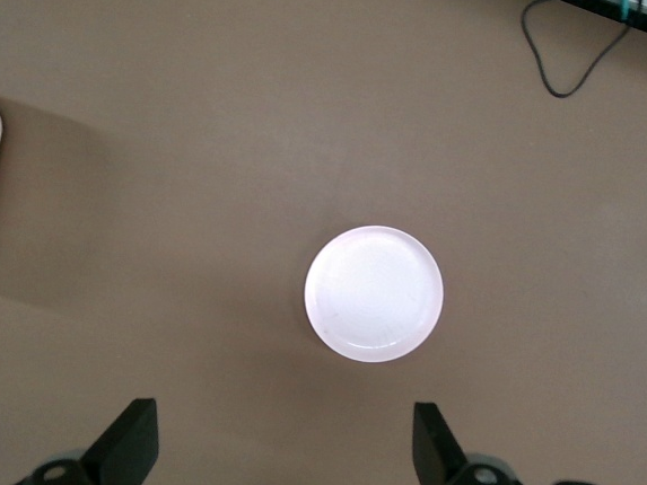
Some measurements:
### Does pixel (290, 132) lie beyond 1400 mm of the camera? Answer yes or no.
No

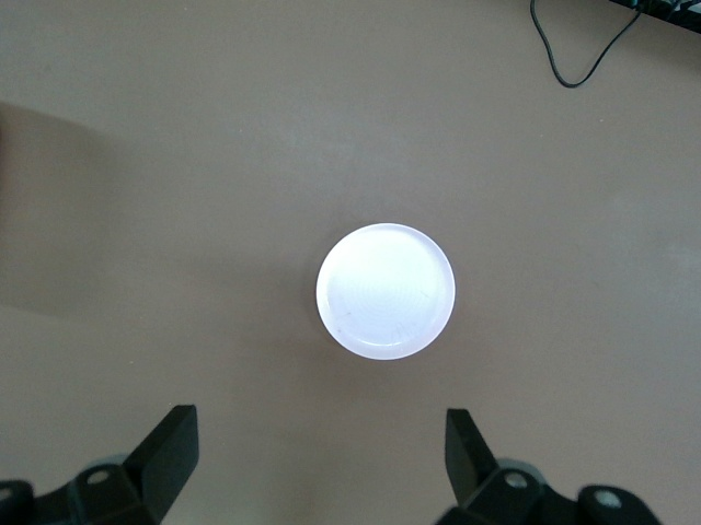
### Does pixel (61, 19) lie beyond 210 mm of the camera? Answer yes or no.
Yes

